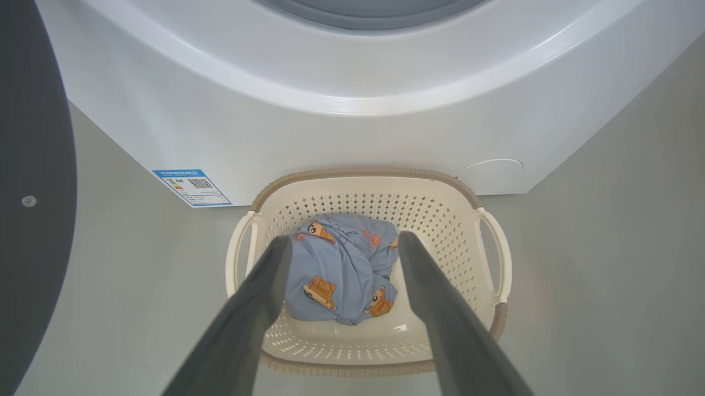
Operator: Can you estimate how far the light-blue cartoon-print garment @ (341, 274) is from the surface at (218, 76)? Reply in plain English.
Robot: They're about 278 mm apart.
Operator: How far does the camera sit from the cream perforated plastic basket @ (369, 175)? Reply in plain English.
Robot: Close to 359 mm.
Operator: I'd like to know the distance between the surface at (243, 28) and the cream perforated plastic basket @ (369, 175). Reply in plain English.
Robot: Estimated: 214 mm.
Operator: which is nearer, the light-blue cartoon-print garment @ (341, 274) or the surface at (422, 80)
Reply in plain English.
Robot: Pretty sure it's the surface at (422, 80).
Operator: Distance to the surface at (167, 122) exceeds distance to the surface at (243, 28) by how much? Reply in plain English.
Robot: My estimate is 60 mm.
